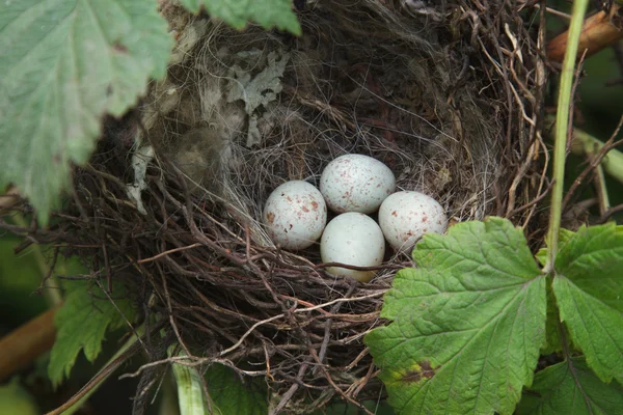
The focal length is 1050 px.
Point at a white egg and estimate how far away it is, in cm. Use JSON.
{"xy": [356, 184], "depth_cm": 27.5}
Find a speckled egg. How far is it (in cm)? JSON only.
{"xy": [410, 219], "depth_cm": 26.3}
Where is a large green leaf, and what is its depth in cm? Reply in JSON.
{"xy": [85, 326], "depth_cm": 25.6}
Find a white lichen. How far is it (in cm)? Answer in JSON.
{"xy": [256, 88], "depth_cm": 27.0}
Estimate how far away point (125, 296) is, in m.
0.250
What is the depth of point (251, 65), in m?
0.268
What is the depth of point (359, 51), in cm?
28.0
